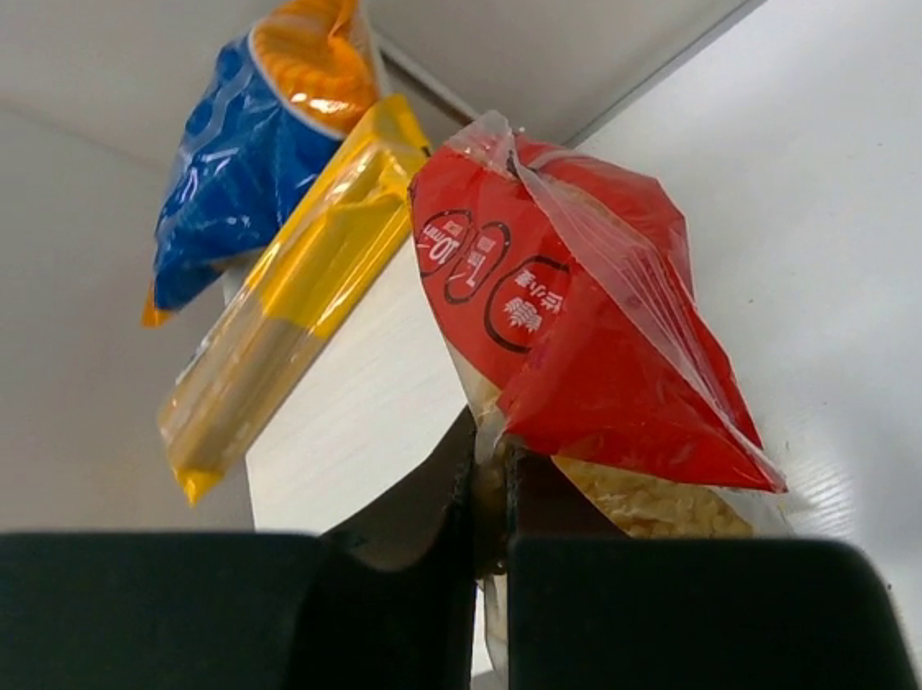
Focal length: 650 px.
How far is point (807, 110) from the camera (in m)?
0.638
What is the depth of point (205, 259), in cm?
43.7
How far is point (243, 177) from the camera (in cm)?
44.0
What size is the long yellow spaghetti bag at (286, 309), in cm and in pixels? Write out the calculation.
Real span ≈ 27.7 cm
Opposite edges: (171, 465), (420, 129)
Span in pixels = √((420 - 171)² + (465 - 129)²) = 418 px
